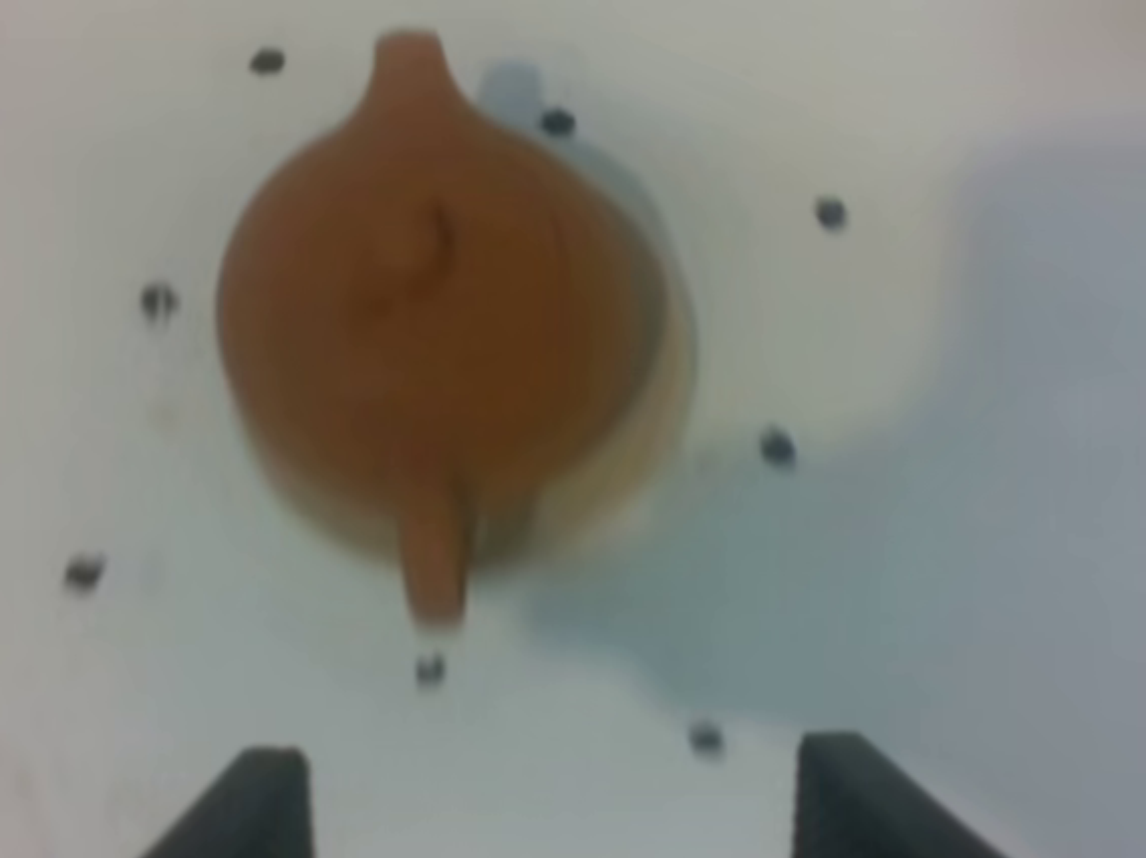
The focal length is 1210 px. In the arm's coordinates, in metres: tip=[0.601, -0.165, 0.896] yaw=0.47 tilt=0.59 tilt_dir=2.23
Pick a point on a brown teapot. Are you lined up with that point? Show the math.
Brown teapot: at (432, 331)
Spot straight below the gripper: (604, 753)
Gap right in the picture ~ -0.028 m
Gap up in the picture ~ 0.079 m
Picture right, in the arm's axes = (cos(yaw), sin(yaw)) = (cos(0.47), sin(0.47)) = (0.892, 0.453)
Picture up, in the arm's axes = (-sin(yaw), cos(yaw)) = (-0.453, 0.892)
Move = gap right * picture right + gap up * picture up = -0.028 * (0.892, 0.453) + 0.079 * (-0.453, 0.892) = (-0.061, 0.058) m
Target = tip + move = (0.601, -0.165) + (-0.061, 0.058) = (0.540, -0.107) m
Distance to move = sqrt((-0.061)**2 + 0.058**2) = 0.084 m
Lined up (within 0.02 m)? 0.084 >= 0.02, so no
